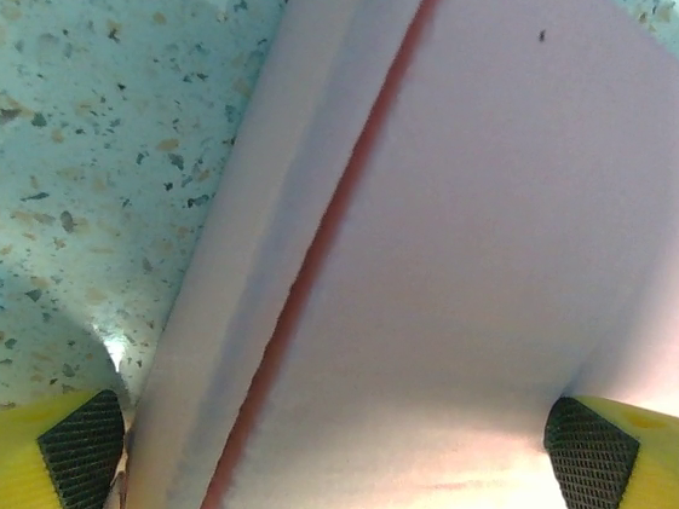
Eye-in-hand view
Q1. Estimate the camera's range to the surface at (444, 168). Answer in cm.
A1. 7.8 centimetres

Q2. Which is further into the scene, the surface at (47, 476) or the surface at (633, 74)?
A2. the surface at (633, 74)

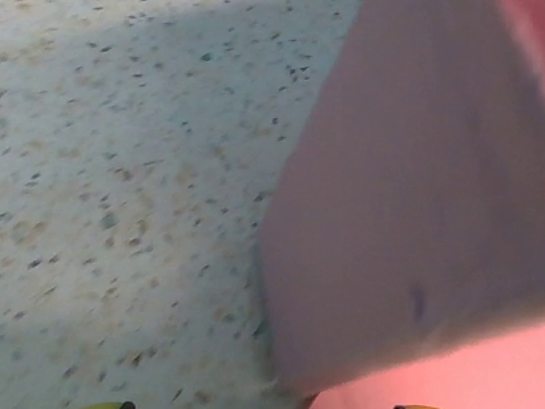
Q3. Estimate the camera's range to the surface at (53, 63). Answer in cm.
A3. 16.1 centimetres

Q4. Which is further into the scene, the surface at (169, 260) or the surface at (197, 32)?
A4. the surface at (197, 32)

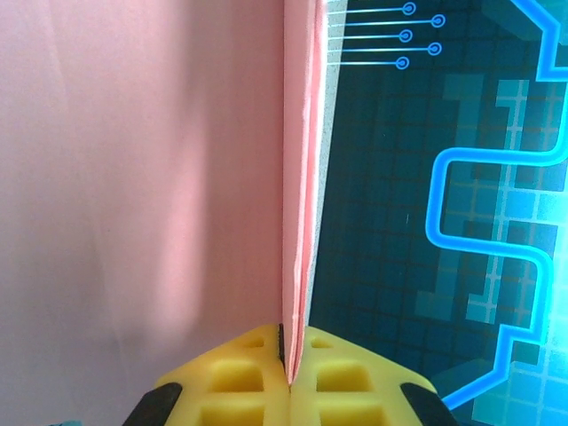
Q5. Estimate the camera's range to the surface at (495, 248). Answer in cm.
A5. 43.8 centimetres

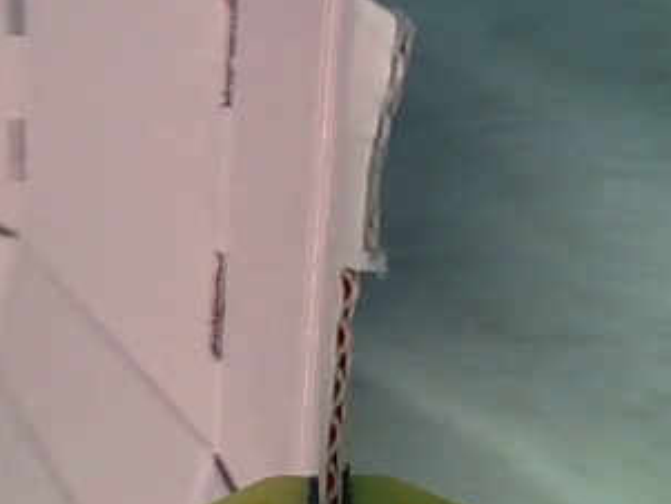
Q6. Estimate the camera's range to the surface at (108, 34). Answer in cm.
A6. 19.5 centimetres

